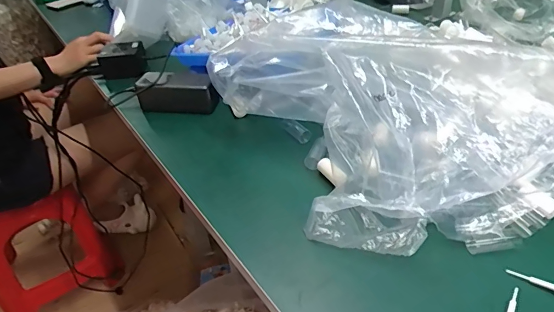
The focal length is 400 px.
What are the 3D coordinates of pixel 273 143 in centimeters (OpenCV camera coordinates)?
(-0.4, -1.9, 59.0)

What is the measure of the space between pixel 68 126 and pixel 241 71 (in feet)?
2.223

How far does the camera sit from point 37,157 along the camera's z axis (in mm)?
886

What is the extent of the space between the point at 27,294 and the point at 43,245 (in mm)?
363

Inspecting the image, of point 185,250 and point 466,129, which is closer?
point 466,129

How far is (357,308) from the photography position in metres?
0.363

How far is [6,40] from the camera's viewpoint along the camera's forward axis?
215.1cm

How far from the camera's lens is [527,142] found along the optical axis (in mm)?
385

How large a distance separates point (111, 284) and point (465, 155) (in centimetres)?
115.5

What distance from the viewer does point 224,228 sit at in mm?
454

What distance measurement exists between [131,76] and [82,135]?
1.100 ft

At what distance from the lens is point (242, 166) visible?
54.7 centimetres

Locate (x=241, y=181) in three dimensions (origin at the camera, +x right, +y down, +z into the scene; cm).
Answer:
(-4.7, 3.3, 51.8)

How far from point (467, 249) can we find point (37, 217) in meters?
1.008

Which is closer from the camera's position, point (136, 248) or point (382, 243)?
point (382, 243)

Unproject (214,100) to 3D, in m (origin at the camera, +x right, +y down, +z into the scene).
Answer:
(-0.106, -0.093, 0.671)

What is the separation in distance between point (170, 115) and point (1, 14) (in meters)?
2.061

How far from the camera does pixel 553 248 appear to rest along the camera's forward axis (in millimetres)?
409

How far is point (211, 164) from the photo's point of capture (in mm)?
544

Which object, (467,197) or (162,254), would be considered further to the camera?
(162,254)

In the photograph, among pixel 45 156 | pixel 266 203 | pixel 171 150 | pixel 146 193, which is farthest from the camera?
pixel 146 193

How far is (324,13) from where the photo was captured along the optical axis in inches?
23.45

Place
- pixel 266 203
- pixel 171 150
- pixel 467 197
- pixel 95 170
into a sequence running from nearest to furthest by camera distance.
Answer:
1. pixel 467 197
2. pixel 266 203
3. pixel 171 150
4. pixel 95 170
